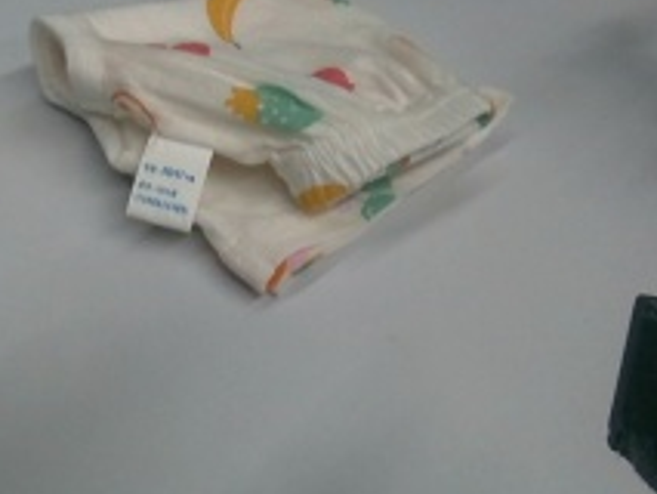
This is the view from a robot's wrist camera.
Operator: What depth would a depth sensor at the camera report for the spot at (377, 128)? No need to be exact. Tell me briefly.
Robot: About 0.22 m from the camera.
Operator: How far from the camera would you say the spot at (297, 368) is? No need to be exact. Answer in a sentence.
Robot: It's 0.19 m away.
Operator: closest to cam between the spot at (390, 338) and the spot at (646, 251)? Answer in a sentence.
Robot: The closer one is the spot at (390, 338).
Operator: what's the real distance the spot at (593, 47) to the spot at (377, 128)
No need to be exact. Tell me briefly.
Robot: Estimated: 0.22 m.
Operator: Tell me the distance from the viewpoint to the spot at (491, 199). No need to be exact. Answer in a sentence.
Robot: It's 0.27 m away.
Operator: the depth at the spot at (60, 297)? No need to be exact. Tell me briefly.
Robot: Close to 0.18 m.
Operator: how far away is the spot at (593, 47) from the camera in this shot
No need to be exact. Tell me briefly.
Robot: 0.39 m, roughly.
